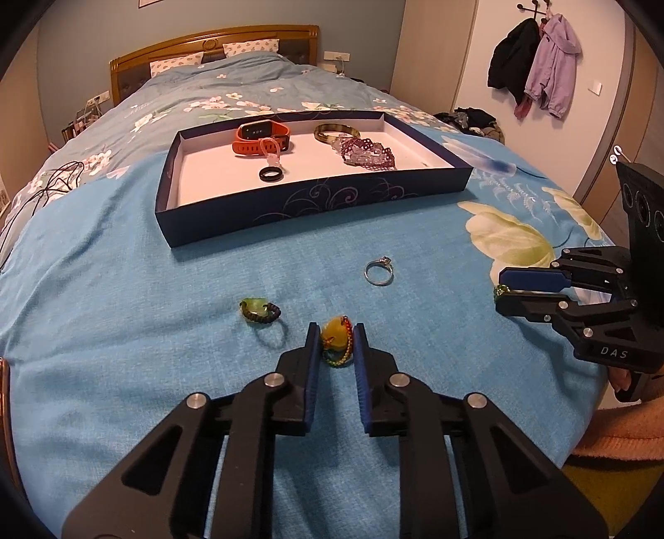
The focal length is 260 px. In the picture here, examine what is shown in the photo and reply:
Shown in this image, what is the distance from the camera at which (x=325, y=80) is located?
3.685ft

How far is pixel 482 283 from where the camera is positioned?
168mm

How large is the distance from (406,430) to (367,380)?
25 mm

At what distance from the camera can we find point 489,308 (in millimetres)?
154

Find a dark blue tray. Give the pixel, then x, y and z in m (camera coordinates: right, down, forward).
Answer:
(315,199), at (-0.015, -0.051, 0.186)

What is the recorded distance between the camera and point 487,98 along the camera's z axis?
1.293 m

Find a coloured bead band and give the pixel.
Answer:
[337,339]

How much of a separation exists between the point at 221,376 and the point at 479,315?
0.522 ft

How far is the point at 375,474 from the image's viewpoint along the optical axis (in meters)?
0.085

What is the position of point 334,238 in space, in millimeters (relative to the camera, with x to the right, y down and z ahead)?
(0, -20, 182)

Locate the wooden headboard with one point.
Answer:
[216, 42]

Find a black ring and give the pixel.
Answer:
(271, 174)

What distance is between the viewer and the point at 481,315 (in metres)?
0.149

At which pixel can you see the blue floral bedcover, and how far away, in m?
(165,331), 0.118 m

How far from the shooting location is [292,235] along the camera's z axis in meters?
0.179

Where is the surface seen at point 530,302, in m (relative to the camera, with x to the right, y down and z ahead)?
(0.128, 0.023, 0.131)

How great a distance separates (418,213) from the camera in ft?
0.707

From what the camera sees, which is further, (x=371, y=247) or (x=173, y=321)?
(x=371, y=247)

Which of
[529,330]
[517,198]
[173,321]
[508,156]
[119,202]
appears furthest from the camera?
[508,156]

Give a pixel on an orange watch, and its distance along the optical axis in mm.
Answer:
(259, 134), 280 mm

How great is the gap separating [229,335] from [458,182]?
0.847 ft

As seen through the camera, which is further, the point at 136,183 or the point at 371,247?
the point at 136,183

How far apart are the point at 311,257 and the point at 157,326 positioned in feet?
0.353
